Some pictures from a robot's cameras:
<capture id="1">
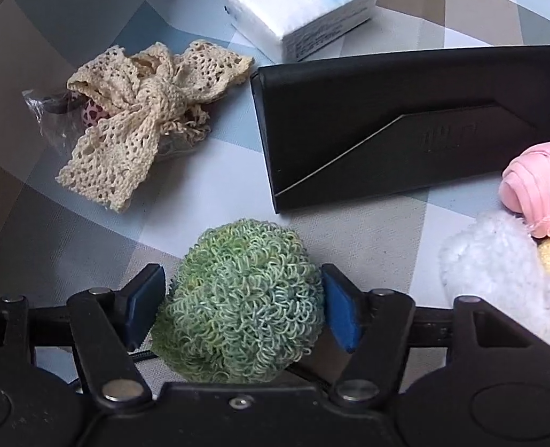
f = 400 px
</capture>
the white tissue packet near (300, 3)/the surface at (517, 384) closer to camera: The surface at (517, 384).
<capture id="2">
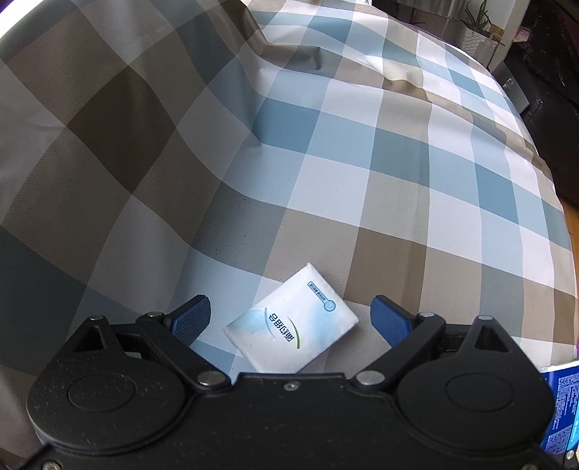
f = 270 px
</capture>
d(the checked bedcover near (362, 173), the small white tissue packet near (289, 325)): 0.154 m.
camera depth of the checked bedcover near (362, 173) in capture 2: 0.241 m.
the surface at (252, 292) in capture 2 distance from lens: 0.197 m.
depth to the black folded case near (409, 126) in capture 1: 0.157 m.
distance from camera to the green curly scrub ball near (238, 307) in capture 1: 0.119 m.
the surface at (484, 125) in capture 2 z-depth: 0.272 m.
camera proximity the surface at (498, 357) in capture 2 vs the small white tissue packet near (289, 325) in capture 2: The surface at (498, 357) in capture 2.
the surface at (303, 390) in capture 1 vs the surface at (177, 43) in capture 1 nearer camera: The surface at (303, 390) in capture 1.
